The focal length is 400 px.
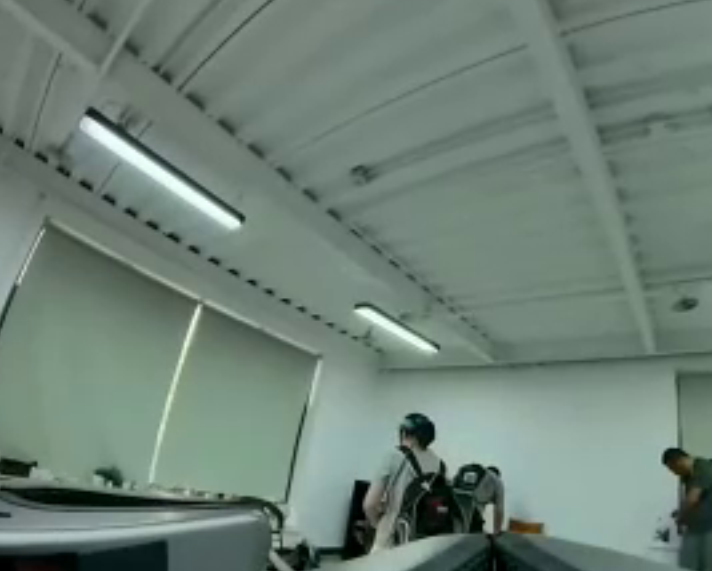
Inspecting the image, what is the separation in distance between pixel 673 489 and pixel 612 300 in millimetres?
2086

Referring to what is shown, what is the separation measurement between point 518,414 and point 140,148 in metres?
4.319

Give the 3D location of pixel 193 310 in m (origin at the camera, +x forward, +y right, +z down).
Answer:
(4.481, -1.756, 0.244)

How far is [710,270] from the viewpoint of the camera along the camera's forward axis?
7.312 feet

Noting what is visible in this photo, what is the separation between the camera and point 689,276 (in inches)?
93.05

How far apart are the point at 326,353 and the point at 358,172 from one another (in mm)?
3265

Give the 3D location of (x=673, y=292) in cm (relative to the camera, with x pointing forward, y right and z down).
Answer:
(245.7, 239.9, -0.9)

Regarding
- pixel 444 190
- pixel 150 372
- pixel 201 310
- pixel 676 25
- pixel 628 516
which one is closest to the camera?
pixel 676 25

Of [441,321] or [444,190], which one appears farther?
[441,321]

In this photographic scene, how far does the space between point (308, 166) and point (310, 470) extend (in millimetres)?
3758

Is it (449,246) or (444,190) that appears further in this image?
(449,246)

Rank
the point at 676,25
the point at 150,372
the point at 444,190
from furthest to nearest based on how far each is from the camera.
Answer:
the point at 150,372, the point at 444,190, the point at 676,25

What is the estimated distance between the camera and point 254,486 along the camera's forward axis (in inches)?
178.02

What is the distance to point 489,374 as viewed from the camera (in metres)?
4.735

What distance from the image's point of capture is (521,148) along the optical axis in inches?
79.12

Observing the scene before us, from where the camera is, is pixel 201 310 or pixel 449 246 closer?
pixel 449 246

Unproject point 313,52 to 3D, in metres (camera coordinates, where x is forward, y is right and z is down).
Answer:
(1.884, -0.250, -1.100)

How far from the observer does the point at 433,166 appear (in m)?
2.354

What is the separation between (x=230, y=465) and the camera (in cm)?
440.8

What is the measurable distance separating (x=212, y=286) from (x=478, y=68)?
145.10 inches

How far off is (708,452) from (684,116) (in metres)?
3.378

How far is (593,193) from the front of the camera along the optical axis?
183.5 cm

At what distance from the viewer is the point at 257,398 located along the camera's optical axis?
15.631ft
